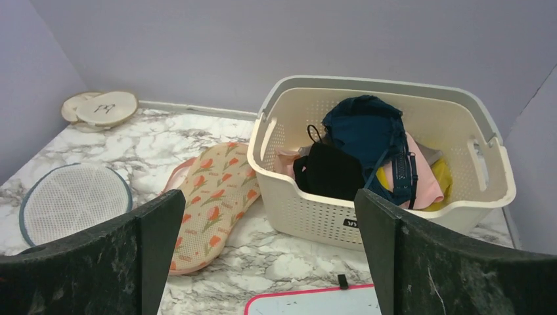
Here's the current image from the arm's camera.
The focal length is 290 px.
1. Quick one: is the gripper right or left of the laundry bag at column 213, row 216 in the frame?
Right
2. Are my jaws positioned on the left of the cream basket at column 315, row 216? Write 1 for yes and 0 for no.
1
